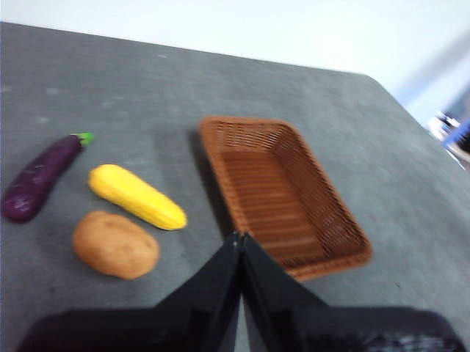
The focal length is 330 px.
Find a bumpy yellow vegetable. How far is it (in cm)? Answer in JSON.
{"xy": [113, 182], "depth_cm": 41.5}
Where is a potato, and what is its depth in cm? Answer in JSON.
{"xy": [113, 245], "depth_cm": 34.4}
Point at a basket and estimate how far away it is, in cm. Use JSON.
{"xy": [283, 201], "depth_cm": 55.3}
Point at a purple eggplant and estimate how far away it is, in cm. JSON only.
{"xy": [25, 197], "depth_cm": 36.6}
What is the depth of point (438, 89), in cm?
134.1
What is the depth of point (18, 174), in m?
0.42
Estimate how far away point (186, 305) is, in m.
0.08
